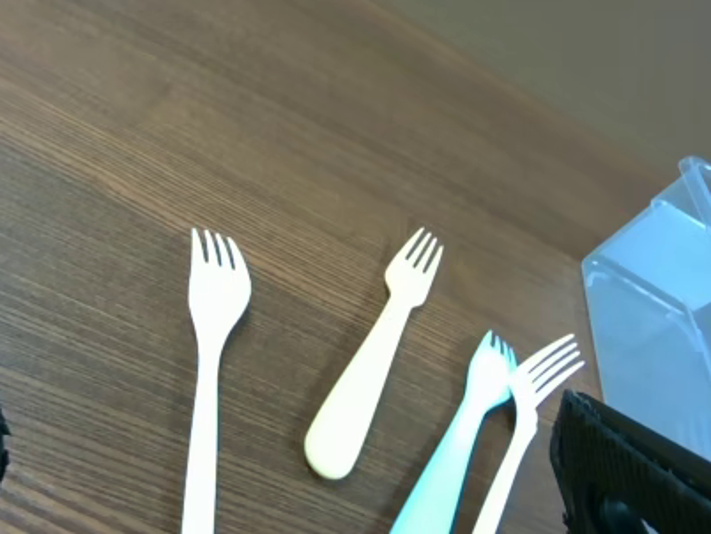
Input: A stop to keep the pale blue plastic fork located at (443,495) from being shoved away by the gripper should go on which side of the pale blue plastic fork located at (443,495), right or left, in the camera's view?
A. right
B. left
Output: A.
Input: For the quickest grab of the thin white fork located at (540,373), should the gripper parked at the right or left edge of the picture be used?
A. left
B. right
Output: B.
